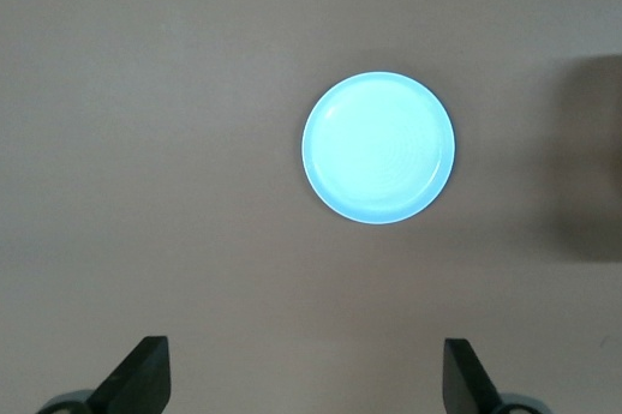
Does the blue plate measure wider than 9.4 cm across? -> yes
